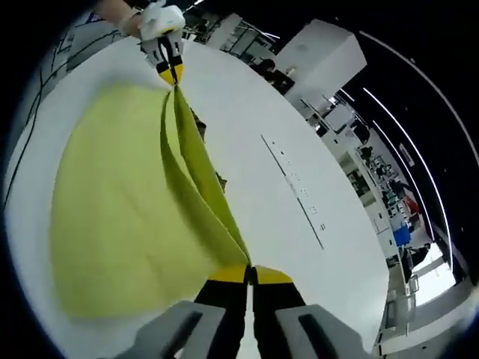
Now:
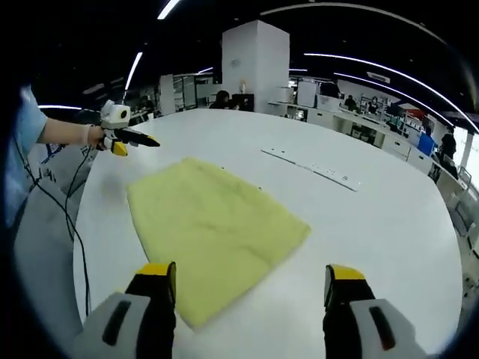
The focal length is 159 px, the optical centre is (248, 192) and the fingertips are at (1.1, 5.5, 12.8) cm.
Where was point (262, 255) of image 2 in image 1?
[165, 283]
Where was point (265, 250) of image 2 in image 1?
[172, 278]
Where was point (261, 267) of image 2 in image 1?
[155, 298]
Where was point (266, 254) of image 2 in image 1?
[170, 284]
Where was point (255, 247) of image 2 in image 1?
[163, 267]
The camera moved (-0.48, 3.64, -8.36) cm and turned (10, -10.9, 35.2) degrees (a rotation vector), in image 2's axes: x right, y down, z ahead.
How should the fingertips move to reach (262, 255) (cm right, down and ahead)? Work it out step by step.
In image 1: (165, 283)
Lens distortion: too large to triangulate
Estimated depth ≈ 18.3 cm
Right of the camera ≈ 1.7 cm
Down from the camera ≈ 7.8 cm
Offset = (right, down, depth) - fingertips = (1.7, 7.8, 18.3) - (1.1, 5.5, 12.8) = (0.6, 2.3, 5.5) cm
Between the fingers? no
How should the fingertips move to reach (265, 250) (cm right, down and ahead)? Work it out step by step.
In image 1: (172, 278)
Lens distortion: too large to triangulate
Estimated depth ≈ 18.8 cm
Right of the camera ≈ 2.1 cm
Down from the camera ≈ 7.4 cm
Offset = (right, down, depth) - fingertips = (2.1, 7.4, 18.8) - (1.1, 5.5, 12.8) = (1.0, 1.9, 6.0) cm
Between the fingers? no
